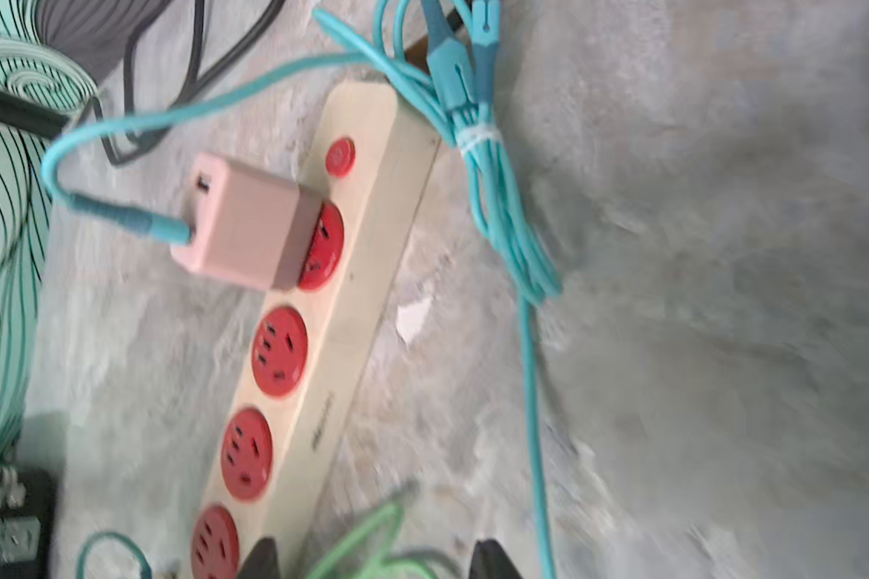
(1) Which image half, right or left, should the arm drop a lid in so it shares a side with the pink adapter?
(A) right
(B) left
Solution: B
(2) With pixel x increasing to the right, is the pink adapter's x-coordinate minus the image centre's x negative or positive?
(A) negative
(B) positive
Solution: A
